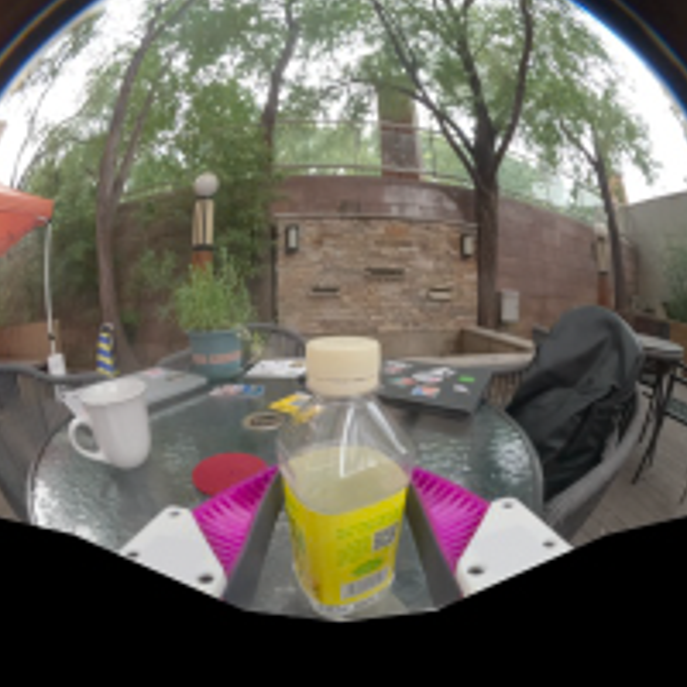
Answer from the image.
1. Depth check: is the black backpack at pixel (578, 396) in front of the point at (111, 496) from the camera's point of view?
No
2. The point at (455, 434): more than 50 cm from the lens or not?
No
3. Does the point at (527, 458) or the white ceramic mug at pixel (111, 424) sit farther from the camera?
point at (527, 458)
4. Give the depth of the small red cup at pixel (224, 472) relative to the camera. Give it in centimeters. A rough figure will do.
29
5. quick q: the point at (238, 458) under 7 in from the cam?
No
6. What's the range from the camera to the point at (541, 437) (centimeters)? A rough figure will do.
45
